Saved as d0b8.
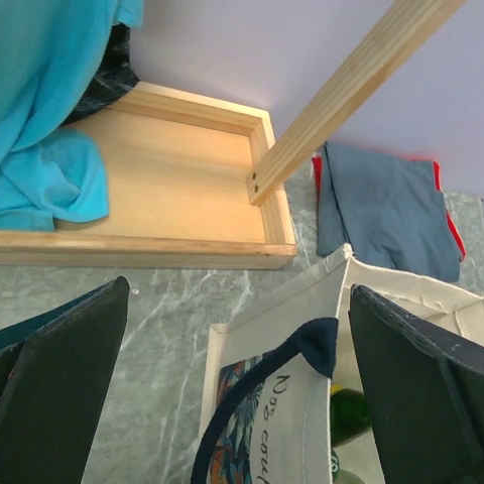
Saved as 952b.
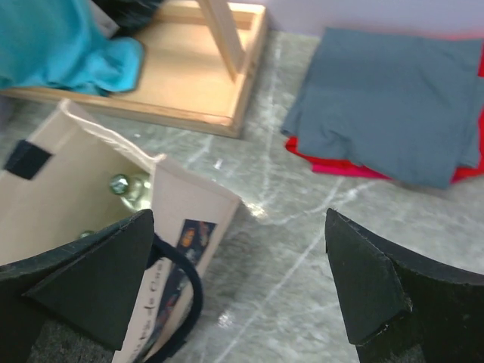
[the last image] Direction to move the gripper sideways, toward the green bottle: left.
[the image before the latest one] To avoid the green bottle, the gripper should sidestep left.
